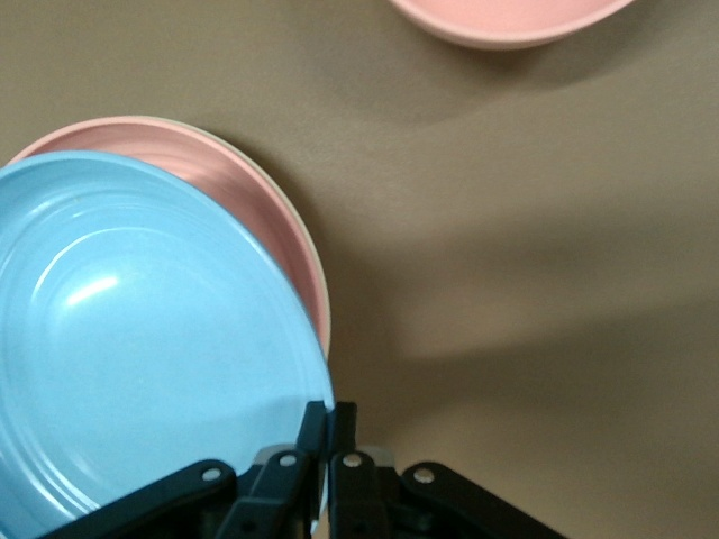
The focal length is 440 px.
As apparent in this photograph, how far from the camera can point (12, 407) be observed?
183 mm

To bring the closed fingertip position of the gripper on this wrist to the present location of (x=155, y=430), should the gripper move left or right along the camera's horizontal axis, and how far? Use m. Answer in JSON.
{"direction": "left", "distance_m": 0.076}

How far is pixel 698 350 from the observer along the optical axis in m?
0.21

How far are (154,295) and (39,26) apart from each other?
0.18 metres

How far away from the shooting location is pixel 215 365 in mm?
174

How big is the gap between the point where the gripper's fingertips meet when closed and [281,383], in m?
0.03

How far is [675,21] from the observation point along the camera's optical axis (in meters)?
0.19

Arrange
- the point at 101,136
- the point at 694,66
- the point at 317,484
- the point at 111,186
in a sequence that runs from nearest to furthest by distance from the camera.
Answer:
the point at 317,484, the point at 111,186, the point at 694,66, the point at 101,136

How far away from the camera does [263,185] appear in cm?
21.0

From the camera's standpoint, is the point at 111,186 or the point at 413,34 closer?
the point at 111,186

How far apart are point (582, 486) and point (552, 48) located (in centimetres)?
22.0

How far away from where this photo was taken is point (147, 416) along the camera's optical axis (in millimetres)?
181

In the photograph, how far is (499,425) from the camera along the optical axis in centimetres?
22.9

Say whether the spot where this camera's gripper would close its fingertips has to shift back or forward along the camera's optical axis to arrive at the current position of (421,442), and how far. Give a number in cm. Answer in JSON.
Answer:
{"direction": "forward", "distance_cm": 7.3}

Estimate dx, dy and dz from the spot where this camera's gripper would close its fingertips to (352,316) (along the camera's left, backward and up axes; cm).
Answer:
(-0.5, -6.9, 3.6)

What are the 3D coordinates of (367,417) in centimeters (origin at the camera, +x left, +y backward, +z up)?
(-0.3, -24.0, -8.1)

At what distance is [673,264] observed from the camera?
0.673ft

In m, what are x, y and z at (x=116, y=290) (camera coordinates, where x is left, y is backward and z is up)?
(0.099, -0.174, -0.008)

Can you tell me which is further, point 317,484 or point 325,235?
point 325,235

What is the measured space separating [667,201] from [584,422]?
116 mm

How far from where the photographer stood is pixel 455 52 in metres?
0.20

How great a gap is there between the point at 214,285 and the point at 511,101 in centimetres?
15.9

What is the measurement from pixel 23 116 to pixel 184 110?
10.1 centimetres

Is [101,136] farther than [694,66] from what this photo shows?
Yes

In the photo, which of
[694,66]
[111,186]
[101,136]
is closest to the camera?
[111,186]

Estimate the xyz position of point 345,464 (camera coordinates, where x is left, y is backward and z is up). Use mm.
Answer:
(5, -115, -52)

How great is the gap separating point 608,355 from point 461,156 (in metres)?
0.12
